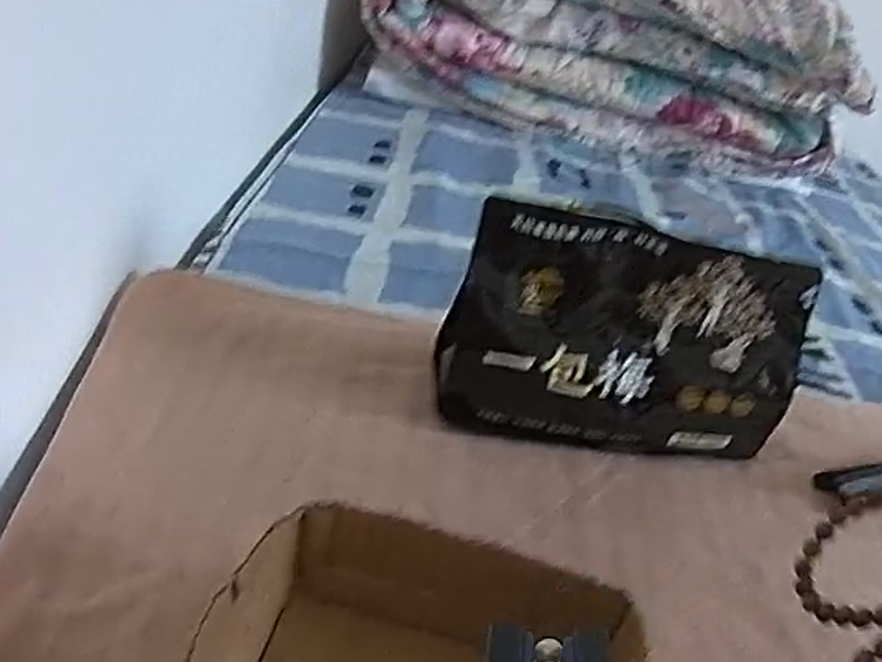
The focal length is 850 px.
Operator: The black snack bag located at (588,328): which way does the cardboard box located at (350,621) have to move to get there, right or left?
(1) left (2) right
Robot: 2
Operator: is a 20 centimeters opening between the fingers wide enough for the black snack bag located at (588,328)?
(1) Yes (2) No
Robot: 1
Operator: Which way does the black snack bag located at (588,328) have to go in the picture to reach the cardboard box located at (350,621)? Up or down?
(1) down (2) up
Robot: 1
